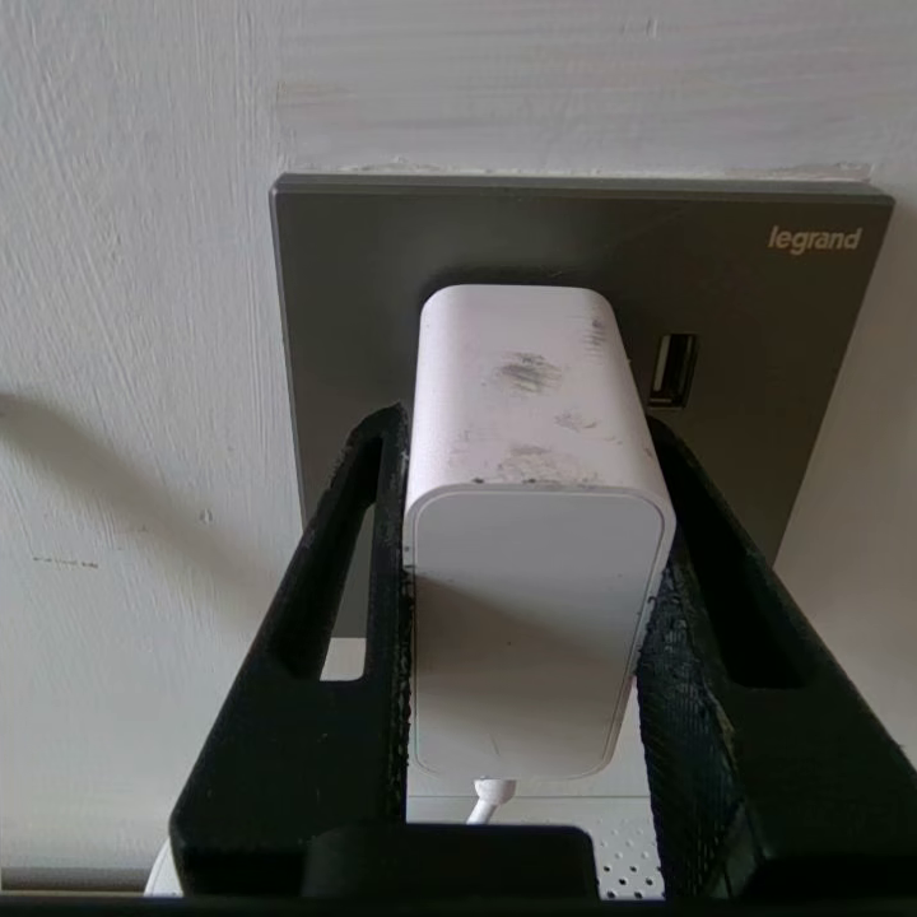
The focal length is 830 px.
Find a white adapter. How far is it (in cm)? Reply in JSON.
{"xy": [530, 508], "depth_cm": 9.2}
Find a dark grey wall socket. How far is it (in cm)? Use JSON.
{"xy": [389, 269], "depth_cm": 12.0}
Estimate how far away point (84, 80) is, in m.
0.115
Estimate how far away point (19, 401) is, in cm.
14.3
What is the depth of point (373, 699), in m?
0.077
